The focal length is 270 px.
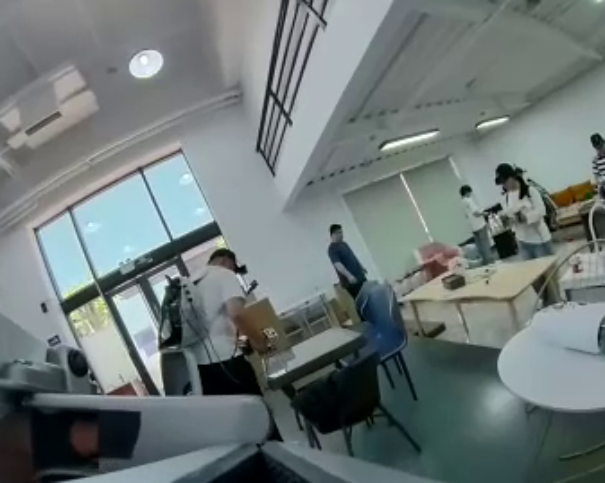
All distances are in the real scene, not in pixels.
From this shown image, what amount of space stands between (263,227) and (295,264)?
882 mm

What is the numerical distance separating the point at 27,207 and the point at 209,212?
11.010 ft

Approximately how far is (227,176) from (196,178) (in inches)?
21.55

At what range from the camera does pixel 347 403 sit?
1047mm

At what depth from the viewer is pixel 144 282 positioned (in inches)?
166.30

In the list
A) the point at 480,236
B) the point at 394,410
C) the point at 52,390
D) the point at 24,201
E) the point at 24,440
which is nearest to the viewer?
the point at 24,440

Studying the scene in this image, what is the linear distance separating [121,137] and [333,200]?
3910mm

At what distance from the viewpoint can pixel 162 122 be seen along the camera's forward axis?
4.230m

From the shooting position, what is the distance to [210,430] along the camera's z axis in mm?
86

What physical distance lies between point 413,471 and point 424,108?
4496mm

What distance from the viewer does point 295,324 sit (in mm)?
4261

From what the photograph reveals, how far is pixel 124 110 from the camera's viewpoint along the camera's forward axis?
4.052 metres

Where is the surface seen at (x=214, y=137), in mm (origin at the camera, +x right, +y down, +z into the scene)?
(-1584, -2004, 4969)

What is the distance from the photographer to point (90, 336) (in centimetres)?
367.2

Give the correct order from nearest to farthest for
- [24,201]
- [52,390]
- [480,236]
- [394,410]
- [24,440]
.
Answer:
[24,440] → [52,390] → [394,410] → [24,201] → [480,236]

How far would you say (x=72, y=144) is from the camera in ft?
12.099

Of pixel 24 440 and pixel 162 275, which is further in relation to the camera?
pixel 162 275

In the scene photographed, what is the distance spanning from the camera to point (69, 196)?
12.857 feet

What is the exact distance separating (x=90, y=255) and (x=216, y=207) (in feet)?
8.051

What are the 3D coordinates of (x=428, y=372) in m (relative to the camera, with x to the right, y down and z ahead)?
(1.055, 1.007, 1.959)

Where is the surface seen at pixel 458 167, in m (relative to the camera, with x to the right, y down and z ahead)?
(3.403, -1.712, 5.796)

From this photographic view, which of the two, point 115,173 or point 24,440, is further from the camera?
point 115,173
